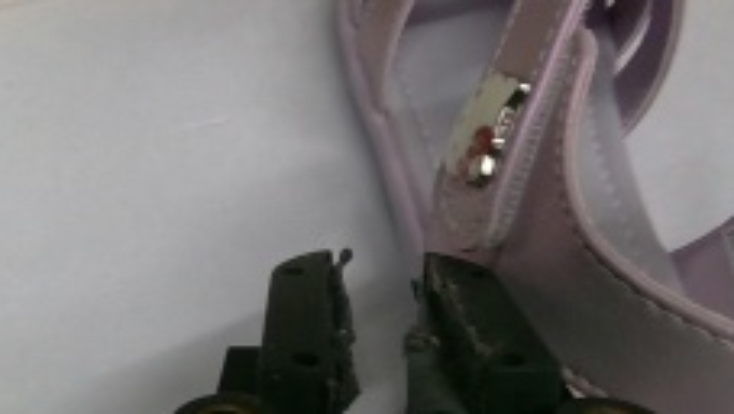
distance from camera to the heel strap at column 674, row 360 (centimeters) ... 8
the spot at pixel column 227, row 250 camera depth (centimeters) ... 14
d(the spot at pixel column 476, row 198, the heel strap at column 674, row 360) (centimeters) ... 3
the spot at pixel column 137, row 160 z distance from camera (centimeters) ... 15
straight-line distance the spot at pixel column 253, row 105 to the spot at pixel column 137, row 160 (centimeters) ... 3
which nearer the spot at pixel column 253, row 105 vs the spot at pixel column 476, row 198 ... spot at pixel column 476, row 198
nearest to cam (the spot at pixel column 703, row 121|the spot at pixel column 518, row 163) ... spot at pixel column 518, row 163
